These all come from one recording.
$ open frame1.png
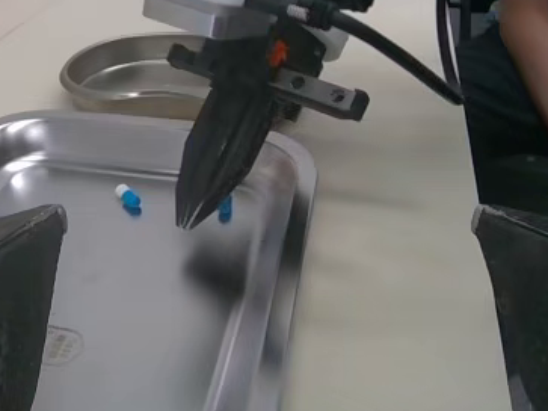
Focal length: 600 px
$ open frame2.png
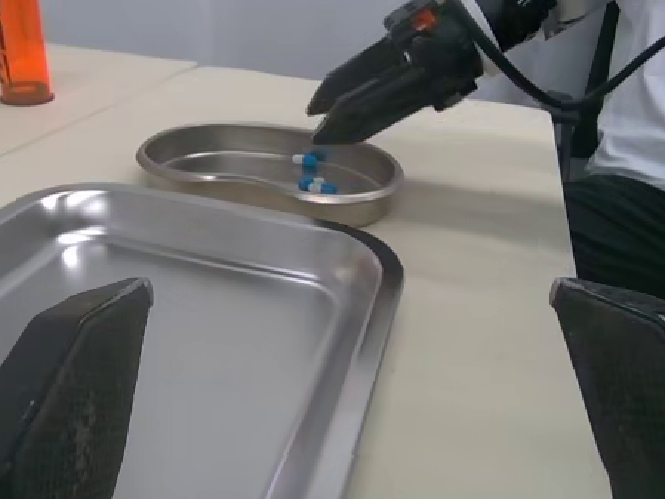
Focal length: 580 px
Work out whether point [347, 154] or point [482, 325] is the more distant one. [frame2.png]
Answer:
Point [347, 154].
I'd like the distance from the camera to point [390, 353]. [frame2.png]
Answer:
About 25.9 centimetres.
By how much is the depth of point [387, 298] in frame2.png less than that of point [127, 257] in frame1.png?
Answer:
4.0 centimetres.
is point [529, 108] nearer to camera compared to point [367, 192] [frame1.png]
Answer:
No.
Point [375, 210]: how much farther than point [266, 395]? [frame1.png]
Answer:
About 12.0 centimetres.
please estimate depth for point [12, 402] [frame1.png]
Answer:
About 7.4 centimetres.
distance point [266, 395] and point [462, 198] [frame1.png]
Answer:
About 18.5 centimetres.
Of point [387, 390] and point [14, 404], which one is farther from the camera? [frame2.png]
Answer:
Point [387, 390].
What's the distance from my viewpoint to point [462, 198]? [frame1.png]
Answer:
About 34.2 centimetres.
